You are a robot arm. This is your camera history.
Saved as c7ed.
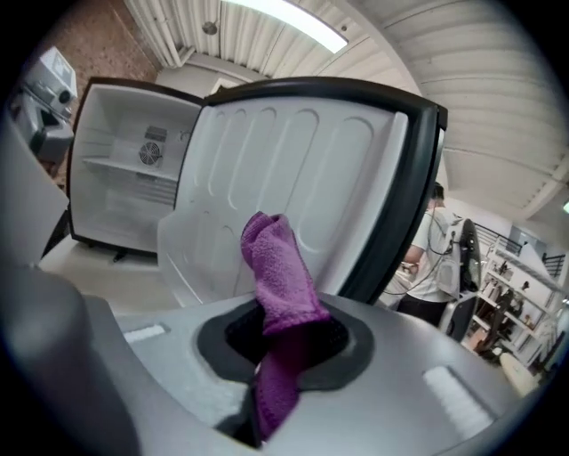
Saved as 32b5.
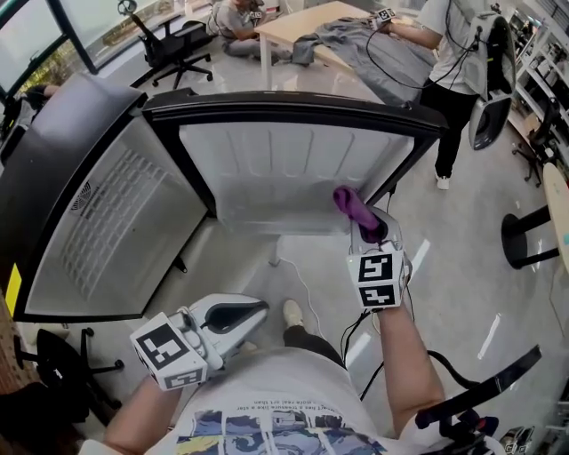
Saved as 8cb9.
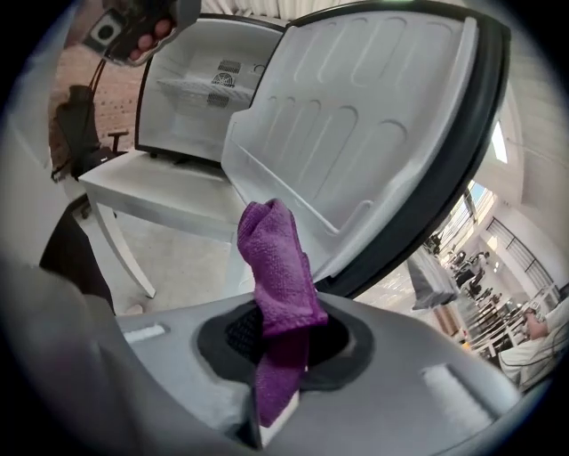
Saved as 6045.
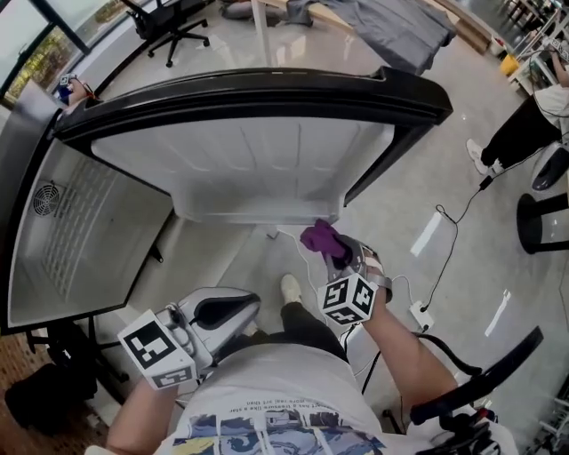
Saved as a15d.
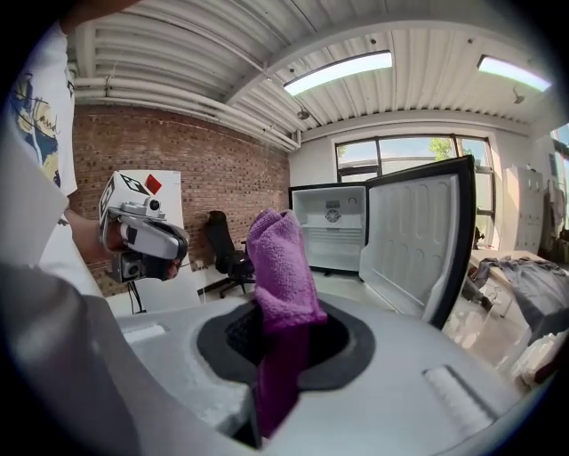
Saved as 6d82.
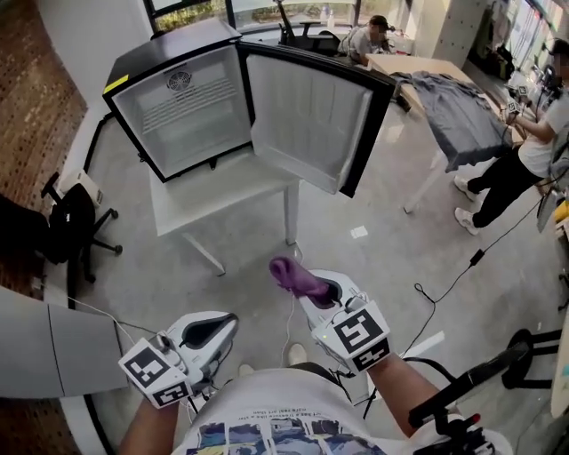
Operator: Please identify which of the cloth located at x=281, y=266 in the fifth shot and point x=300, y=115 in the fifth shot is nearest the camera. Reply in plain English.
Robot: That's the cloth located at x=281, y=266 in the fifth shot.
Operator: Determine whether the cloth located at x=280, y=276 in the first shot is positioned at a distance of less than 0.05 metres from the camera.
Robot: No.
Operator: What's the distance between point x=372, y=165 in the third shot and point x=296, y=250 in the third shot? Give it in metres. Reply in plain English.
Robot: About 0.120 metres, straight-line.
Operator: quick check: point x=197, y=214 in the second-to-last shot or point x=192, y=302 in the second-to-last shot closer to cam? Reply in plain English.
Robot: Closer: point x=192, y=302 in the second-to-last shot
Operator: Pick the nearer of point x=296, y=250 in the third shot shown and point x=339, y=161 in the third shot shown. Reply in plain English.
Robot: The nearer one is point x=296, y=250 in the third shot shown.
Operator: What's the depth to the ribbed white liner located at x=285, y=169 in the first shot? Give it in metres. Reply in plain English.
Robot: 0.141 metres or so.
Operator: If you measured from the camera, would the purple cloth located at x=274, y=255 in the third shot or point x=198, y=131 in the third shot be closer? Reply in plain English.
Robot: I'd say the purple cloth located at x=274, y=255 in the third shot.
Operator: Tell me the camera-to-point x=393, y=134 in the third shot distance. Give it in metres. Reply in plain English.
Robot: That's 0.101 metres.
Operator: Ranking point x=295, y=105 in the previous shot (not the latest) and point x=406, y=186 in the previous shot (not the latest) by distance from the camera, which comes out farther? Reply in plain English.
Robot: Probably point x=295, y=105 in the previous shot (not the latest).
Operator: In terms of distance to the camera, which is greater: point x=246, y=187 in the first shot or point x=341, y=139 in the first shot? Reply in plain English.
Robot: Point x=246, y=187 in the first shot lies farther out.
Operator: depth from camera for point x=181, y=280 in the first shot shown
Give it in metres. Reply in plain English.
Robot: The depth is 0.230 metres.
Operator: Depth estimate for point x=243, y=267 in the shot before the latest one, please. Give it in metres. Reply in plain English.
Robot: Point x=243, y=267 in the shot before the latest one sits about 1.487 metres away.
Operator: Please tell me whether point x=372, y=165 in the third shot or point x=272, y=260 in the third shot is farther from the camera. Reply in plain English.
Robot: It's point x=372, y=165 in the third shot.
